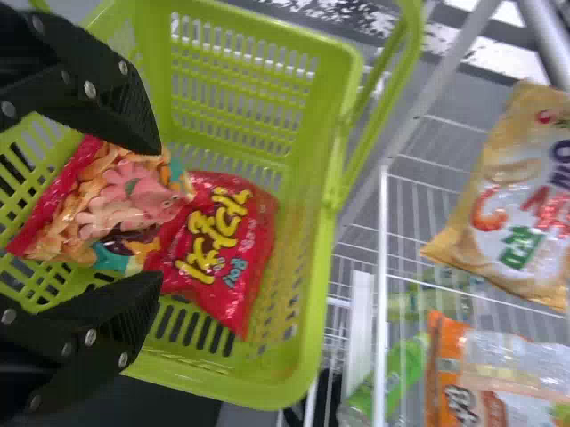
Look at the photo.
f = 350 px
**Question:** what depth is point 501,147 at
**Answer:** The depth is 41.5 centimetres.

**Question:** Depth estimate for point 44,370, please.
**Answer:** Looks like 10.1 centimetres.

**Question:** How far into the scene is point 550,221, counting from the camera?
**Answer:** Estimated at 39.2 centimetres.

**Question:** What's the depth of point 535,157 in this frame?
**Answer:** Roughly 39.3 centimetres from the viewpoint.

